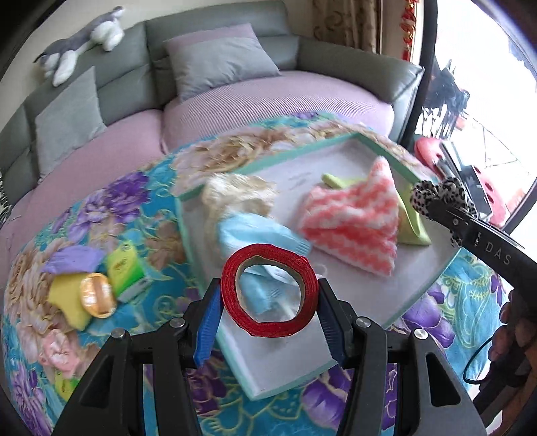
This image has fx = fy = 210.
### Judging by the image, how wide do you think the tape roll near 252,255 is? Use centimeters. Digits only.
5.3

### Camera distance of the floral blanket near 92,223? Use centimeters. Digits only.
26.3

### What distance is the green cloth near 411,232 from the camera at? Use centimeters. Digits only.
18.2

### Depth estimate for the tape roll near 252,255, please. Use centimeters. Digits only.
11.7

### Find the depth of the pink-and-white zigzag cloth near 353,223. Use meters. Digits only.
0.170

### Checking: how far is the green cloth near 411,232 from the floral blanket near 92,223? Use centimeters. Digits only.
46.6

